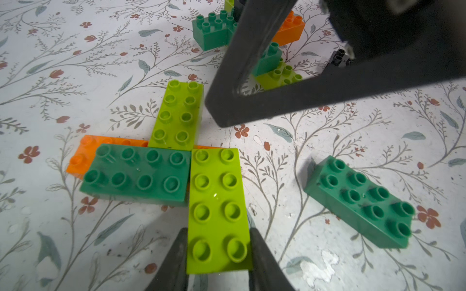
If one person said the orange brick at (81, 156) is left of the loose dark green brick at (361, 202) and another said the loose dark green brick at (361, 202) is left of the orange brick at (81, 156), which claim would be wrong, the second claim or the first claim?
the second claim
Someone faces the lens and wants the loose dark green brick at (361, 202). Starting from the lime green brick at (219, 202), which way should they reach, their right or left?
left
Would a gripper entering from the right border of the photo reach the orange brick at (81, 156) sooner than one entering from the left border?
no
